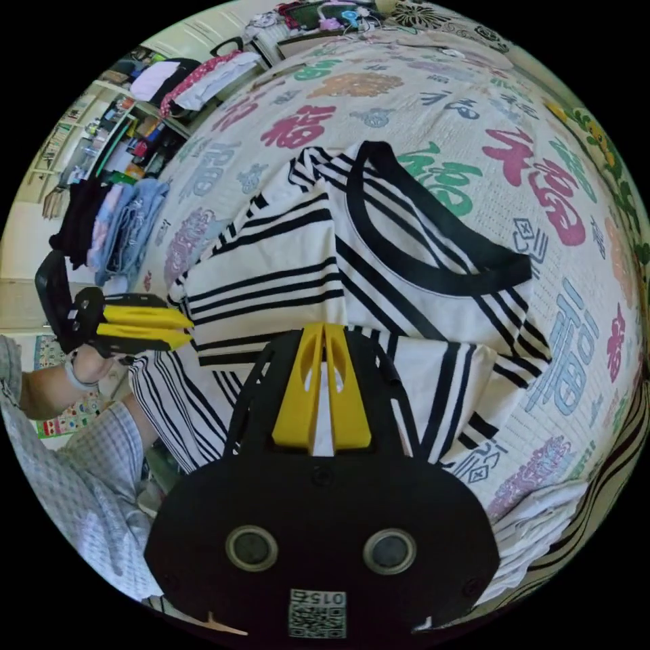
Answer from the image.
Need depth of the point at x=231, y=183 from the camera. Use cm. 23.0
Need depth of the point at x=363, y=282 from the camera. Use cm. 17.1
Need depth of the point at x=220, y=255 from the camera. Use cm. 23.0
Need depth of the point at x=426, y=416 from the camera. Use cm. 15.4
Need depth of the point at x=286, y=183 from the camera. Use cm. 19.6
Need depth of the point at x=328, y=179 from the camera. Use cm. 18.0
